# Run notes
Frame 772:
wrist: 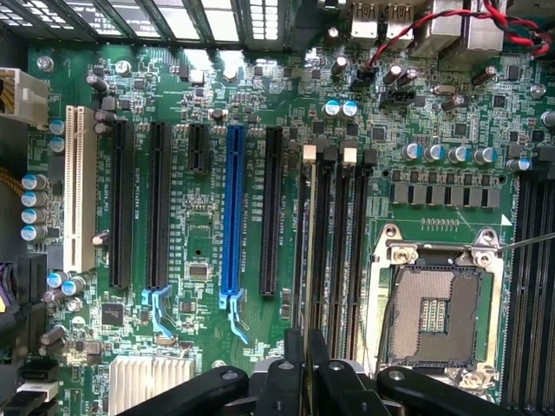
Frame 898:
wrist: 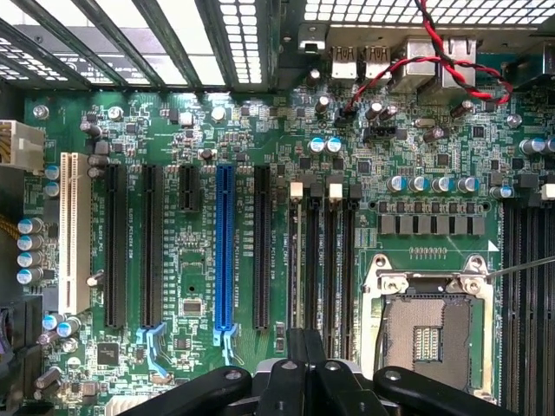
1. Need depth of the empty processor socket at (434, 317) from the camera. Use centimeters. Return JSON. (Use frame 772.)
{"estimate_cm": 19.4}
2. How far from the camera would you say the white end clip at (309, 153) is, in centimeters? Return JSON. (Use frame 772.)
{"estimate_cm": 17.1}
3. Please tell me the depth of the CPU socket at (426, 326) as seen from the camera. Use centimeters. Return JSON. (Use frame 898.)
{"estimate_cm": 19.4}
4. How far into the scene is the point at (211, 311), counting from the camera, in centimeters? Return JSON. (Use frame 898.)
{"estimate_cm": 19.4}
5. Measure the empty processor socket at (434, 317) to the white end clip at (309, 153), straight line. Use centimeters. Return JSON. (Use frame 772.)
{"estimate_cm": 11.8}
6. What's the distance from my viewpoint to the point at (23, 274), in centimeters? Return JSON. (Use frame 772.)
{"estimate_cm": 17.3}
